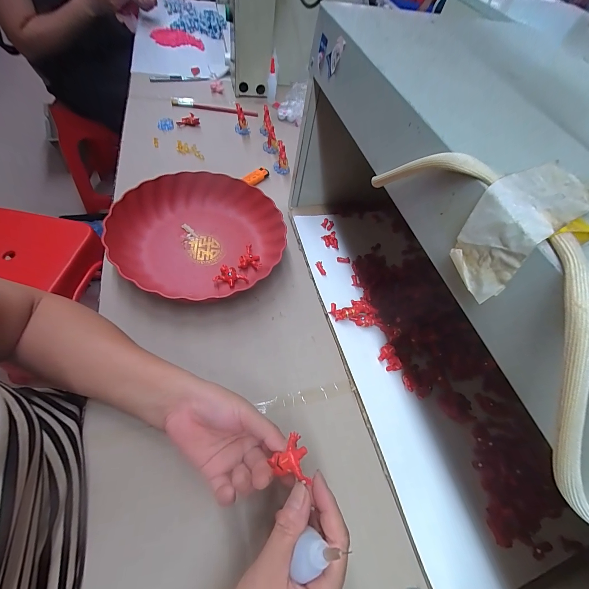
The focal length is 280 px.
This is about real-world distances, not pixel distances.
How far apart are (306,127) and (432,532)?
0.511 m

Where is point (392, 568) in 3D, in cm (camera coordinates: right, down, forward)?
(9.7, 27.2, 28.1)

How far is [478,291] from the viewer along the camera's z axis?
6.65 inches

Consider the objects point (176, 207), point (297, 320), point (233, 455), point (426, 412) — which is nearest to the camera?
point (233, 455)

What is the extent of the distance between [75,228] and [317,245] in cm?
72.9

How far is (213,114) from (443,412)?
0.810m

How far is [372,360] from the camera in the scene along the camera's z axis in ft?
1.239

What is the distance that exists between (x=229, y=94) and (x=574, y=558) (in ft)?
3.587

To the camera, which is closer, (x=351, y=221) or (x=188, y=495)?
(x=188, y=495)

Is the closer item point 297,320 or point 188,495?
point 188,495

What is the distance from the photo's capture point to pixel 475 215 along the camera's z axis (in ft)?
0.539

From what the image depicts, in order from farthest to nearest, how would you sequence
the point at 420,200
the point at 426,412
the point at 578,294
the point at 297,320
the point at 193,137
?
1. the point at 193,137
2. the point at 297,320
3. the point at 426,412
4. the point at 420,200
5. the point at 578,294

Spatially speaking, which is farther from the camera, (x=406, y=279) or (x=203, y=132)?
(x=203, y=132)

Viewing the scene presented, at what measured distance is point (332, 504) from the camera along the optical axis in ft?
0.715

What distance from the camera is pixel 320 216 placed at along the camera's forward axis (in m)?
0.512

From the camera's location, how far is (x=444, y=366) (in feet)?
1.235

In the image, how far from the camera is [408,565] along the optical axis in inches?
11.09

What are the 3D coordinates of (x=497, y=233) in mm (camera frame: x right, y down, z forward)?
(110, -33, 154)

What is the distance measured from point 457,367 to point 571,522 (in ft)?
0.611

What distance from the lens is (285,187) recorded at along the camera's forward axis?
58.7cm

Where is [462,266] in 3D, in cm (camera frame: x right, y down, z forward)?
(10.4, -1.7, 17.6)

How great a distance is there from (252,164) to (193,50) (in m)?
0.799

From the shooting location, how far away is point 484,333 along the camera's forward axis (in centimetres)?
16.4
